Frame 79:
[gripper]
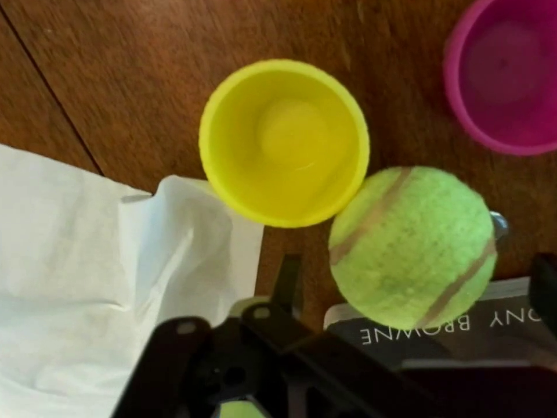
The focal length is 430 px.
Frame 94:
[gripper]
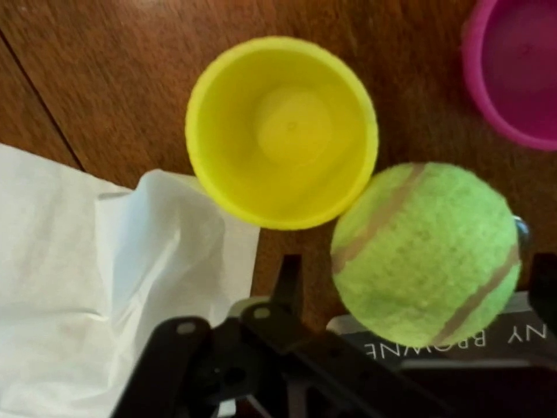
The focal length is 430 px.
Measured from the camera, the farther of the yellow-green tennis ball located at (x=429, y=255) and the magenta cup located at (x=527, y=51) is the magenta cup.
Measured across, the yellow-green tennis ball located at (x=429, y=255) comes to 0.056m.
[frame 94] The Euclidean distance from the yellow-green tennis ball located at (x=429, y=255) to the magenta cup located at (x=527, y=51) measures 0.087m.
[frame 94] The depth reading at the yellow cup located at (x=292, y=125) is 0.160m.
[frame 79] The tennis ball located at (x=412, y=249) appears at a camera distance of 0.138m.
